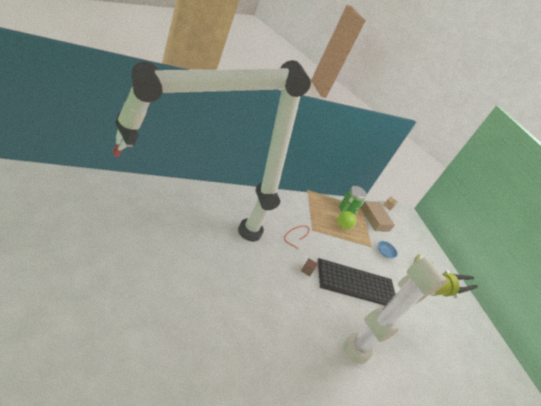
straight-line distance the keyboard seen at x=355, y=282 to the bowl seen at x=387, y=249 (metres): 0.3
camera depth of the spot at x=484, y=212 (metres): 1.8
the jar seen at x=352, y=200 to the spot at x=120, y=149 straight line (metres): 1.0
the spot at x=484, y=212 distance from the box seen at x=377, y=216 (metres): 0.4
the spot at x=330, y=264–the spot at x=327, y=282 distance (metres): 0.1
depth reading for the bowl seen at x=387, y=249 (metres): 1.7
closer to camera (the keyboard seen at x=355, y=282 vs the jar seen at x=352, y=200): keyboard
